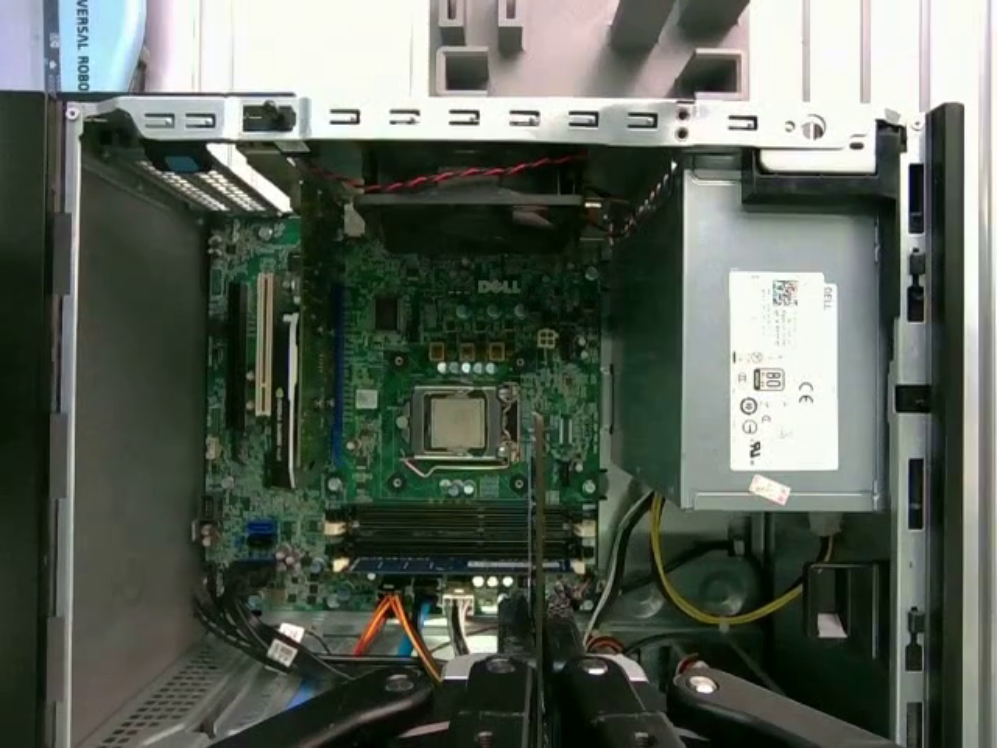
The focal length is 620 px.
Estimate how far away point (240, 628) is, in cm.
32.0
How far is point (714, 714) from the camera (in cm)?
10.5
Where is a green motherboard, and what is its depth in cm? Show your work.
Position in the image: (379, 381)
Endpoints: (208, 402), (599, 413)
Apparent size = √((599 - 208)² + (413 - 402)²) = 391 px
Physical size ≈ 24.1 cm
Depth = focal length · physical size / apparent size = 620 · 24.1 / 391 = 38.2 cm
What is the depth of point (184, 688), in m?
0.321
